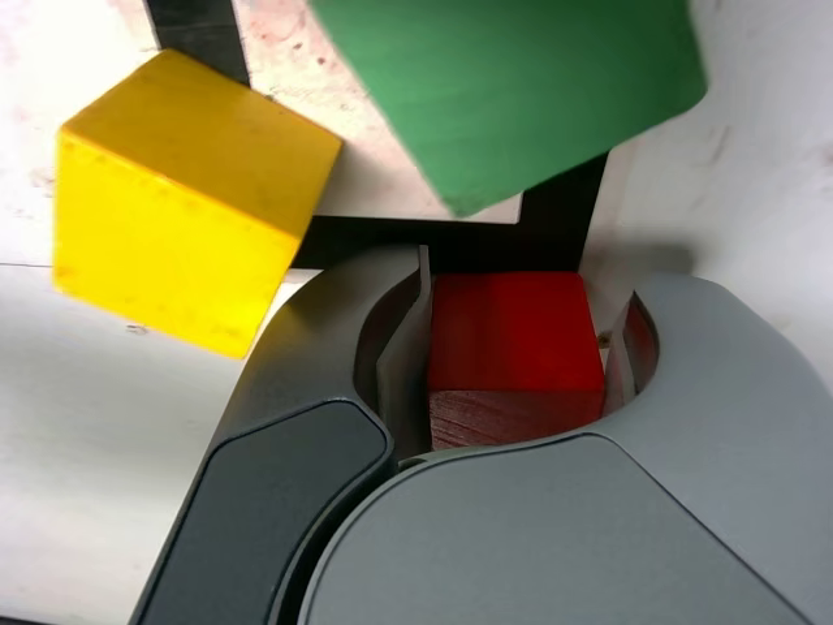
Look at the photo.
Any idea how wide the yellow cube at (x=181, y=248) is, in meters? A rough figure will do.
0.04
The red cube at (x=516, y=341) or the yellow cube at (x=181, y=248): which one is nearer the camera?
yellow cube
